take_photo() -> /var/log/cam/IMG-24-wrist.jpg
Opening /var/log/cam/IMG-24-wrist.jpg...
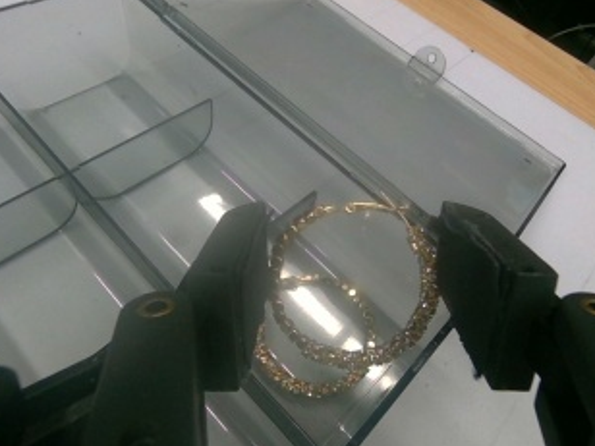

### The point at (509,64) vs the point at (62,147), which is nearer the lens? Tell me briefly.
The point at (62,147) is in front.

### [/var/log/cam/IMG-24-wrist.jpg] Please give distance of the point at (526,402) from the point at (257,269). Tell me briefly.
approx 118mm

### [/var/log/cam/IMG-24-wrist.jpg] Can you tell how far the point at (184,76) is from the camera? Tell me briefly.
Roughly 202mm from the viewpoint.

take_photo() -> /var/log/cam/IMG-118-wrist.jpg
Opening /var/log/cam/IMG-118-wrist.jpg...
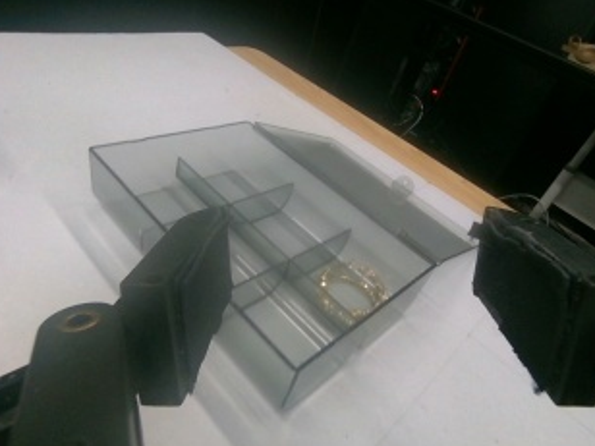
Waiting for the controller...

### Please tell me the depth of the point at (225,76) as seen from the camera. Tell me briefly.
About 501mm from the camera.

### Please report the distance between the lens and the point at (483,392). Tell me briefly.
Around 237mm.

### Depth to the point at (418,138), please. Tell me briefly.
1985mm from the camera.

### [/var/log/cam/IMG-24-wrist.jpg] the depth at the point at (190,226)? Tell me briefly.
About 163mm.

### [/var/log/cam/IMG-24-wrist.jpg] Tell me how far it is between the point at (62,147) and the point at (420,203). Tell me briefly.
Estimated: 153mm.

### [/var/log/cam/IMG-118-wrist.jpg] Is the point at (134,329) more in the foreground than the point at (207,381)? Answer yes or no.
yes

